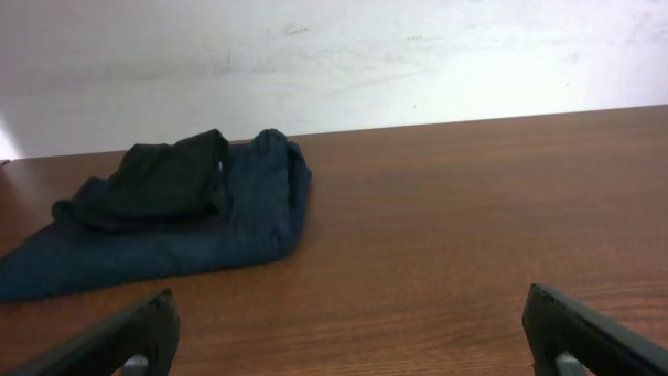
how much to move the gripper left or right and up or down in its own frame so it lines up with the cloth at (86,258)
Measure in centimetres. 24.2 left, 13.5 down
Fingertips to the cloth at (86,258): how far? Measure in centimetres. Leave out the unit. 33.3
